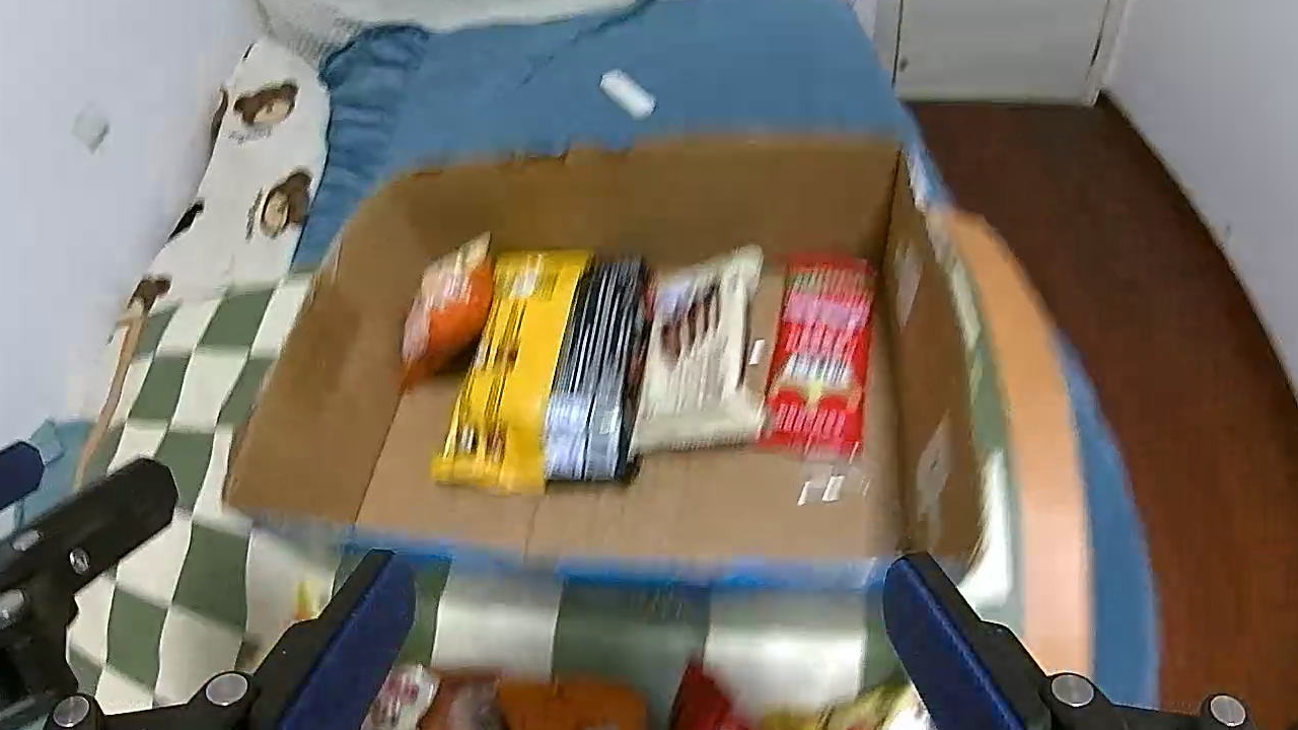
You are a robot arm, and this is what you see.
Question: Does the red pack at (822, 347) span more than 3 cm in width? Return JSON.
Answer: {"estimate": true}

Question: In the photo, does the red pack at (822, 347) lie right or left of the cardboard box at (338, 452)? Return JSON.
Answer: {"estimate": "right"}

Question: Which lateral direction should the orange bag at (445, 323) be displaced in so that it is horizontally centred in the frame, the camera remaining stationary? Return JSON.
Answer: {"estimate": "right"}

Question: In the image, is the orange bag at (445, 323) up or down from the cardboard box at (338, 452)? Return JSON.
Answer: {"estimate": "up"}

